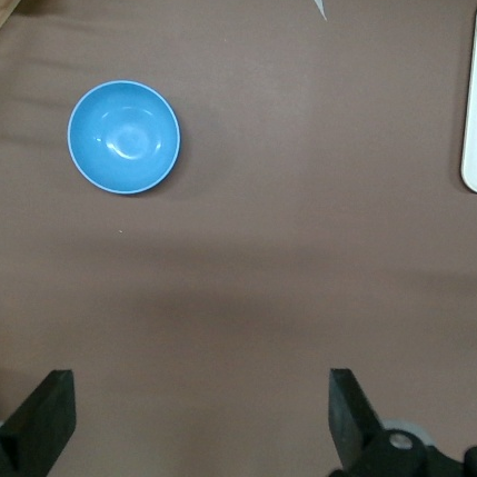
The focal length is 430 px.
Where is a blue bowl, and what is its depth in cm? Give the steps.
Location: (123, 131)
Edges: (123, 81), (123, 194)
Apparent size = 194 - 81 = 113 px
Real size ≈ 13.6 cm
Distance = focal length * real size / apparent size = 430 * 13.6 / 113 = 51.8 cm
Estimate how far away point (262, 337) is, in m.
0.605
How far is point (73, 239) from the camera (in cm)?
57.9
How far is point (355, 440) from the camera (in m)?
0.116
